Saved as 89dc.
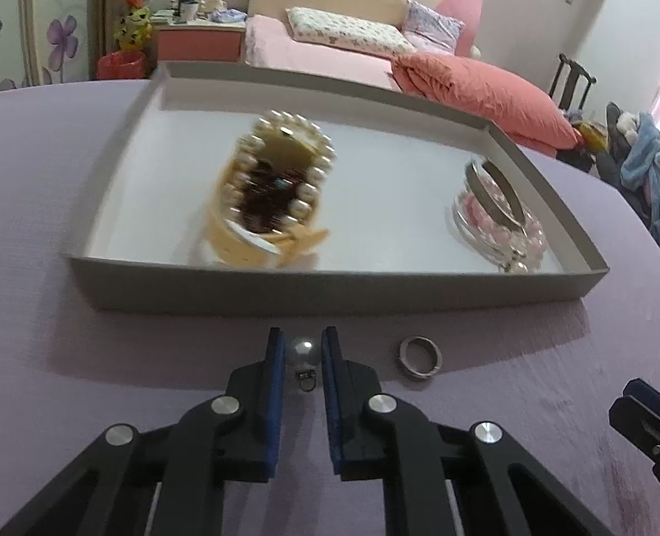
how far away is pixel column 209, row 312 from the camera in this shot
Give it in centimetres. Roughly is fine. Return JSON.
{"estimate_cm": 13}
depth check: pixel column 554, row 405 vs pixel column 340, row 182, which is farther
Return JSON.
{"estimate": "pixel column 340, row 182"}
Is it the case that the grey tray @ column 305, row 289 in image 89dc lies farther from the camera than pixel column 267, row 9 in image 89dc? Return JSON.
{"estimate": false}
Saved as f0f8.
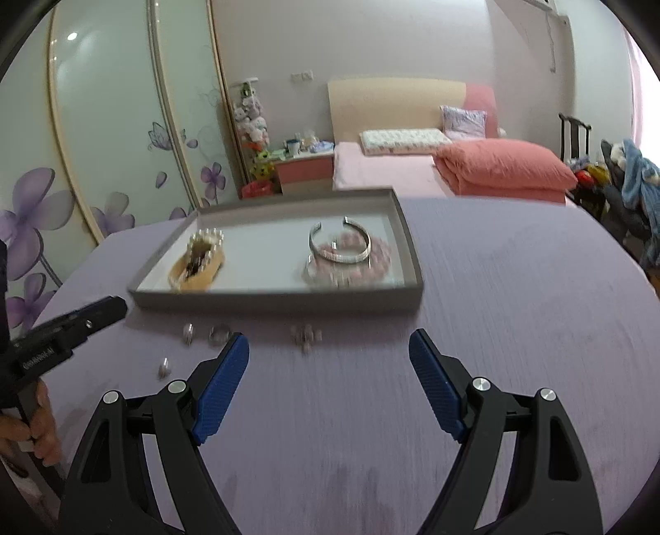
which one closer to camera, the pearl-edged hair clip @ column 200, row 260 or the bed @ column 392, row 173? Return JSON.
{"estimate": "pearl-edged hair clip"}
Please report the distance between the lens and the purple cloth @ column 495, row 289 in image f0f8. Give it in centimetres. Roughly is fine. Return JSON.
{"estimate_cm": 21}
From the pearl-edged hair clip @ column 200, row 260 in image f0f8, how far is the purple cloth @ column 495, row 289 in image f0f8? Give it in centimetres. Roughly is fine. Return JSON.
{"estimate_cm": 32}
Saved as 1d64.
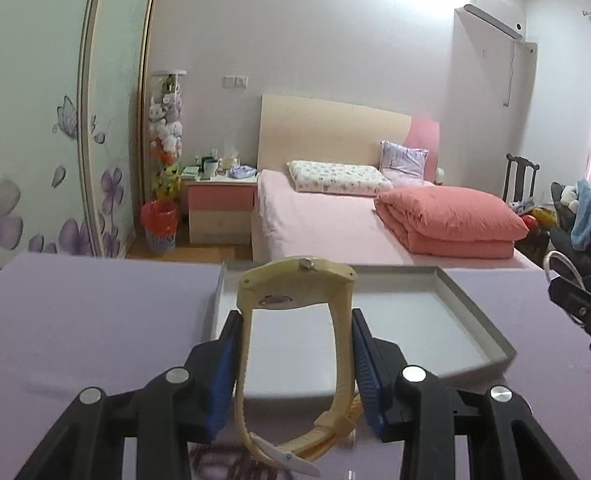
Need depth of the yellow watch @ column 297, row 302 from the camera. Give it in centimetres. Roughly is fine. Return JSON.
{"estimate_cm": 12}
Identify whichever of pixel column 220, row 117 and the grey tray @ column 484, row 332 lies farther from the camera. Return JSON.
{"estimate": "pixel column 220, row 117"}
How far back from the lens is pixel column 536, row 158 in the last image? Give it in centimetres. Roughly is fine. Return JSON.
{"estimate_cm": 218}
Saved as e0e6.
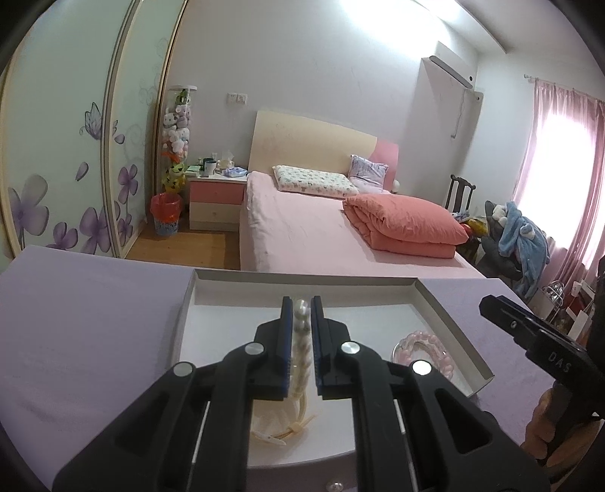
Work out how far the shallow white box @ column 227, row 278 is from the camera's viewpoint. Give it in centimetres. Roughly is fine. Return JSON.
{"estimate_cm": 26}
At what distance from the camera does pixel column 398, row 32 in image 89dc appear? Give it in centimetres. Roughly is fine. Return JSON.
{"estimate_cm": 163}
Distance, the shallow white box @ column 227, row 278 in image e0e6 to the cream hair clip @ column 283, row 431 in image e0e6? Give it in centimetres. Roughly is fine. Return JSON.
{"estimate_cm": 18}
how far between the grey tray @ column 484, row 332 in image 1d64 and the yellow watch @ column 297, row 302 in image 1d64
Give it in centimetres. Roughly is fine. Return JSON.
{"estimate_cm": 32}
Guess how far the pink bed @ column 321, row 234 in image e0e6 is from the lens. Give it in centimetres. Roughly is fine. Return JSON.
{"estimate_cm": 119}
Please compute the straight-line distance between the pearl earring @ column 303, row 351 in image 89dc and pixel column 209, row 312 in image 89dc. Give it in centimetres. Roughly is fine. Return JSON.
{"estimate_cm": 5}
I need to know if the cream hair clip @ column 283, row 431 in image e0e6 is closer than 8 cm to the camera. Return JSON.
{"estimate": false}
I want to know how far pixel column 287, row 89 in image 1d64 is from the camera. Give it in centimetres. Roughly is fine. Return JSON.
{"estimate_cm": 198}
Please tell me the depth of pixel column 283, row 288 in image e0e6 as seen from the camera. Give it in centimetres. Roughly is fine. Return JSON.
{"estimate_cm": 28}
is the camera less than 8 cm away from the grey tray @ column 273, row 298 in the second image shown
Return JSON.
{"estimate": false}
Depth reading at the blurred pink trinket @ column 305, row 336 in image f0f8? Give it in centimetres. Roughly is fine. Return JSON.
{"estimate_cm": 20}
